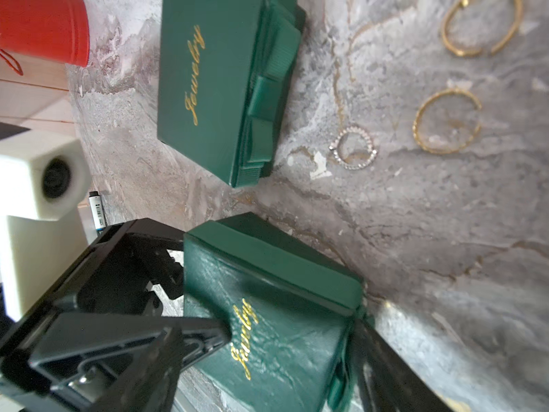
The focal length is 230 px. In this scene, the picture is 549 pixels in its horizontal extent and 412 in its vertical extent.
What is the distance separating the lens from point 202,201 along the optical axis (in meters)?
0.200

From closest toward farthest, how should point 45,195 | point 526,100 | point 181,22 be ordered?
point 526,100 < point 45,195 < point 181,22

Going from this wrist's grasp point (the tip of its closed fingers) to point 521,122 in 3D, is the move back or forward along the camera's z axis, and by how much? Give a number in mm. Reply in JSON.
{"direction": "back", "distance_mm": 21}

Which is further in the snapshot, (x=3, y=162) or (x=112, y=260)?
(x=112, y=260)

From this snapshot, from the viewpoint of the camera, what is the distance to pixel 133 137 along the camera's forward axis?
0.916 ft

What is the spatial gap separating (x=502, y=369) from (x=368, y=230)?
0.211ft

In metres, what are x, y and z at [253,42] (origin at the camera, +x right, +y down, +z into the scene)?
(-0.009, -0.063, 0.095)

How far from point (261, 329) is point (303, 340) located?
0.067 feet

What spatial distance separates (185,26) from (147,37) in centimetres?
14.1

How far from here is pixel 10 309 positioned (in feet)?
0.371

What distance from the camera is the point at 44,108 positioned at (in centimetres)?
47.8

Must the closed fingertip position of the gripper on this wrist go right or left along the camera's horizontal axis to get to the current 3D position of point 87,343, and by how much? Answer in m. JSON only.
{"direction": "left", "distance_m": 0.082}

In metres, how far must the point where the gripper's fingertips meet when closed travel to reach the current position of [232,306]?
0.027

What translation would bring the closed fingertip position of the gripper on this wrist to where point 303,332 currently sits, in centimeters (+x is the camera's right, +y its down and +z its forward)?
(1.3, 0.0, 0.3)

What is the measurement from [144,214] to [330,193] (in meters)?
0.257

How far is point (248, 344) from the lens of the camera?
0.375ft

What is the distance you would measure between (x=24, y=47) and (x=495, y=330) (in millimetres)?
529

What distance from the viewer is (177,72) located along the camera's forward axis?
133 mm

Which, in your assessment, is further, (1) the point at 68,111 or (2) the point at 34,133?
(1) the point at 68,111

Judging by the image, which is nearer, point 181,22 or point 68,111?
point 181,22

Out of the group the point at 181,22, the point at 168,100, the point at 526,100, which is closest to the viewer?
the point at 526,100

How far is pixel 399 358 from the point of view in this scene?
0.074 metres

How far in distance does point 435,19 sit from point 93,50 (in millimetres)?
429

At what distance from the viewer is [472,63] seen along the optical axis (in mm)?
80

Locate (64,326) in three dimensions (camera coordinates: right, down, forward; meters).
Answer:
(-0.097, 0.052, 0.105)

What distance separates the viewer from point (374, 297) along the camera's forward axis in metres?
0.114

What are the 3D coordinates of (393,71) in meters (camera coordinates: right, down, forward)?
(0.049, -0.051, 0.095)
